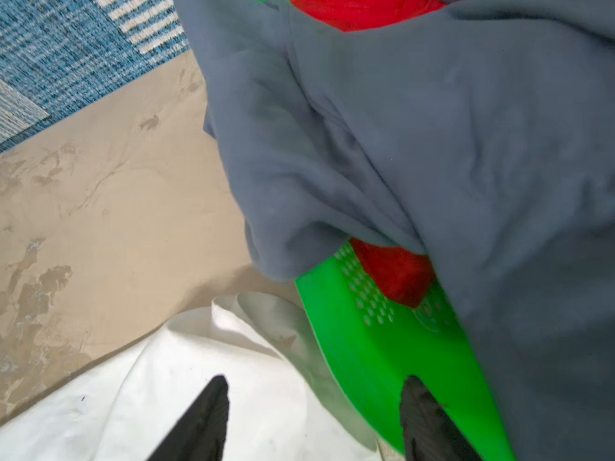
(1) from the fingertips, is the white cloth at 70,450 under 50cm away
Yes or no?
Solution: yes
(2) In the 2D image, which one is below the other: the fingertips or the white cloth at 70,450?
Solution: the white cloth at 70,450
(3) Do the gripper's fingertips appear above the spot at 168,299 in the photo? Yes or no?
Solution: no
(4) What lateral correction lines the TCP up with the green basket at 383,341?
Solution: right by 2.9cm
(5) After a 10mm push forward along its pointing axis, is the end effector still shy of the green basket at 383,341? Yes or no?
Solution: yes
